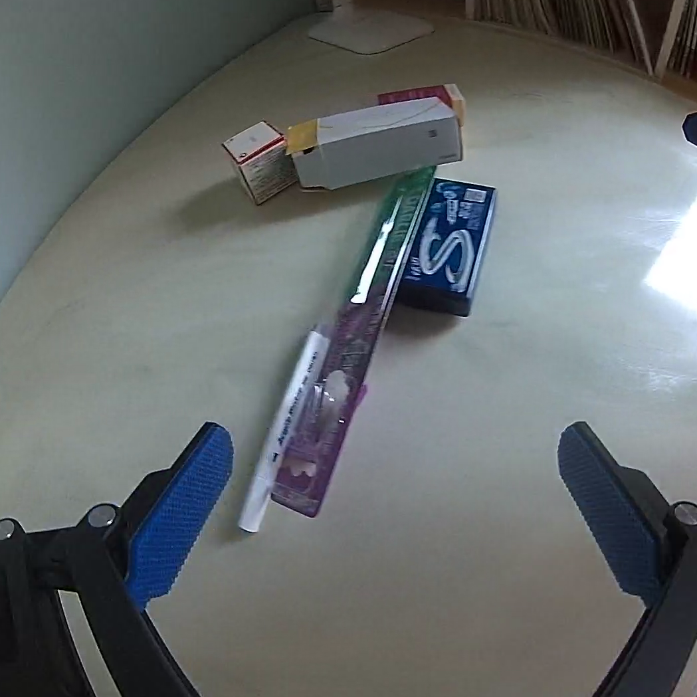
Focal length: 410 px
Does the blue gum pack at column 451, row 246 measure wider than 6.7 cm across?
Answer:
no
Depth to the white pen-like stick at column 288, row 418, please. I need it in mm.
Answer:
Approximately 206 mm.
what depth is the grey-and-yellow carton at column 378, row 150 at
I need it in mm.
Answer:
It's 254 mm away.
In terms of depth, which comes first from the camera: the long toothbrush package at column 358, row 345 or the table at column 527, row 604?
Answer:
The table, it seems.
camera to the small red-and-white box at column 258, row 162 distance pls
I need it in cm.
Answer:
That's 25.8 cm.
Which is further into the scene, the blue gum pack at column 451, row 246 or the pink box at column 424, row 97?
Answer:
That would be the pink box.
